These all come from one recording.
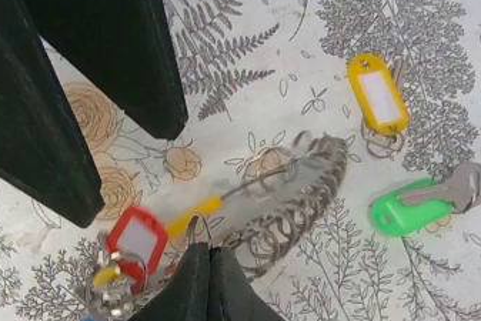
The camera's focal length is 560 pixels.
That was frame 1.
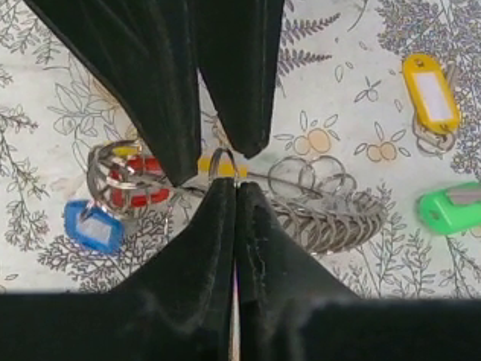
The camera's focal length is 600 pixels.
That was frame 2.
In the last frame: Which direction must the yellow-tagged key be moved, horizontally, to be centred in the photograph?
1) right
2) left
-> 2
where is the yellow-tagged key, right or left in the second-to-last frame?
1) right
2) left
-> 1
